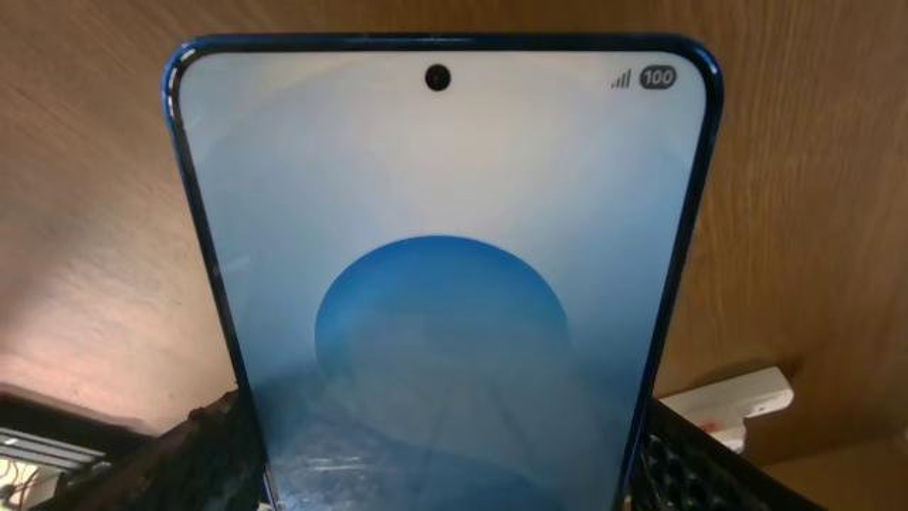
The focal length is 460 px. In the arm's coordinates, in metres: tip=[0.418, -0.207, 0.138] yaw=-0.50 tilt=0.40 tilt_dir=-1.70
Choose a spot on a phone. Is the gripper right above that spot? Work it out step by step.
Phone: at (443, 182)
Spot straight below the gripper: (450, 419)
Gap right in the image: about 0.000 m
Gap up in the image: about 0.051 m
Image right, in the arm's axes = (cos(yaw), sin(yaw)) = (cos(-0.50), sin(-0.50)) = (0.878, -0.479)
Image up, in the arm's axes = (-sin(yaw), cos(yaw)) = (0.479, 0.878)
Move = gap right * image right + gap up * image up = 0.000 * (0.878, -0.479) + 0.051 * (0.479, 0.878) = (0.024, 0.045) m
Target = tip + move = (0.418, -0.207) + (0.024, 0.045) = (0.442, -0.162) m
Length of the move = sqrt(0.024^2 + 0.045^2) = 0.051 m
Lined up (within 0.02 m)? 0.051 >= 0.02, so no
